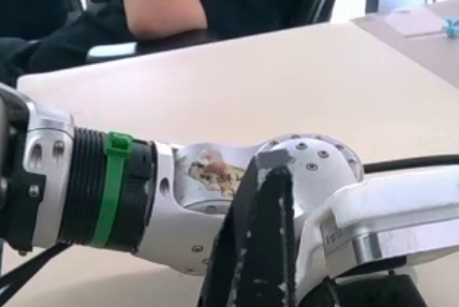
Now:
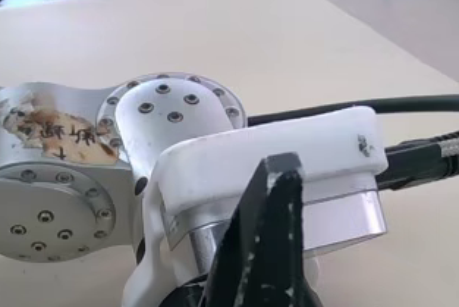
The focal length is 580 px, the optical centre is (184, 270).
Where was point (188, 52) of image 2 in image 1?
[279, 101]
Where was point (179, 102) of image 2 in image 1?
[314, 155]
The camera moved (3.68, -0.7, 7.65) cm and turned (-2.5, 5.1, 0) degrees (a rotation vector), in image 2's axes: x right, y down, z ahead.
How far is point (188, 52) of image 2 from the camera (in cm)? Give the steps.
Match in image 1: (279, 101)
Lens distortion: small
Without the rotation = (279, 101) rotated by (2.5, -5.1, 0) degrees = (228, 75)
Shift in x = 228 - 188 = 40 px
Pixels from centre = 228 - 184 = 44 px
Depth = (focal length · move right - pixels from centre · move ahead) / shift = (580 · 3.68 - 44 · 7.65) / 40 = (2134.4 - 336.6) / 40 = 1797.8 / 40 = 44.9 cm
